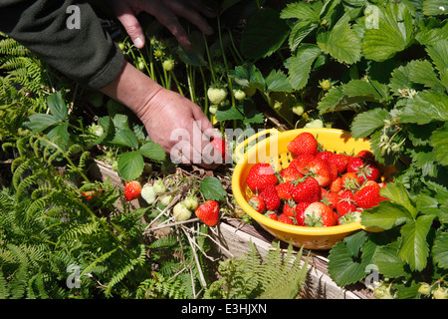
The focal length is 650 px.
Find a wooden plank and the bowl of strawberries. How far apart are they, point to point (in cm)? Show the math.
Wooden plank: pixel (262, 242), depth ≈ 97.2 cm
Bowl of strawberries: pixel (308, 183), depth ≈ 94.3 cm
Gap in the image plane ≈ 11.1 cm
Depth gap = 97.2 - 94.3 = 2.9 cm
Straight-line distance = √(gap in the image plane² + depth gap²) = √(11.1² + 2.9²) = 11.5 cm
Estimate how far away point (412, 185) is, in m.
0.859
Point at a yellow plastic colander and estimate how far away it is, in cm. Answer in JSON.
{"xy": [280, 161], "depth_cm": 106.1}
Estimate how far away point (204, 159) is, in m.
1.034
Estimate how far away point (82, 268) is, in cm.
99.2
